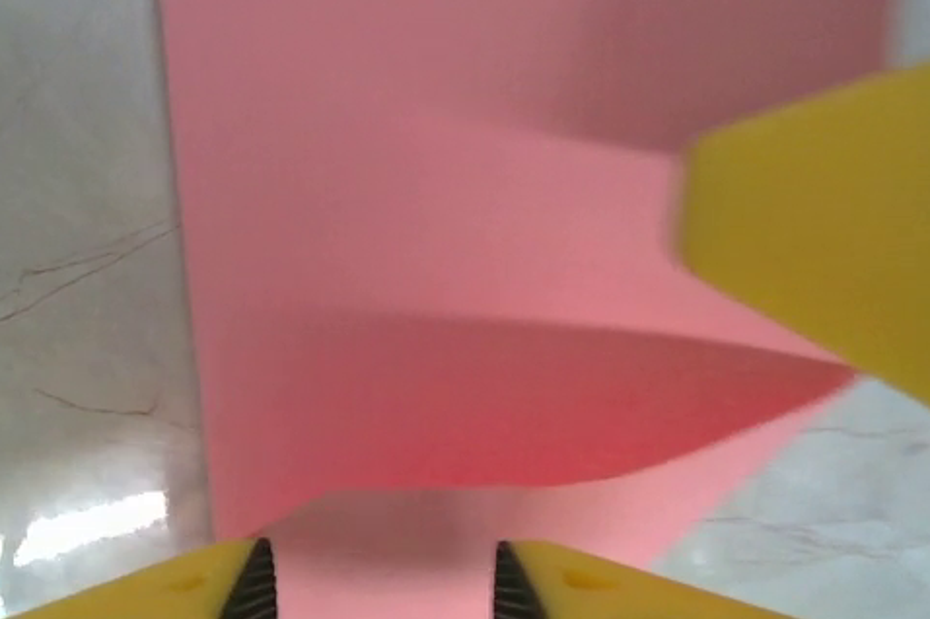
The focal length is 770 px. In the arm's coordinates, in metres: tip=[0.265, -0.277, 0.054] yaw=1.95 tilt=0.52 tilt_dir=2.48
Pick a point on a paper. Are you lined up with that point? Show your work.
Paper: pixel (504, 55)
Going straight down, the gripper lands at: (277, 463)
Gap right in the image ≈ 0.040 m
Gap up in the image ≈ 0.066 m
Image right, in the arm's axes = (cos(yaw), sin(yaw)) = (cos(1.95), sin(1.95)) = (-0.370, 0.929)
Image up, in the arm's axes = (-sin(yaw), cos(yaw)) = (-0.929, -0.370)
Move = gap right × image right + gap up × image up = 0.040 × (-0.370, 0.929) + 0.066 × (-0.929, -0.370) = (-0.076, 0.013) m
New position = tip + move = (0.265, -0.277) + (-0.076, 0.013) = (0.189, -0.264) m
Length of the move = √((-0.076)² + 0.013²) = 0.077 m
Lined up (within 0.02 m)? 0.077 ≥ 0.02, so no
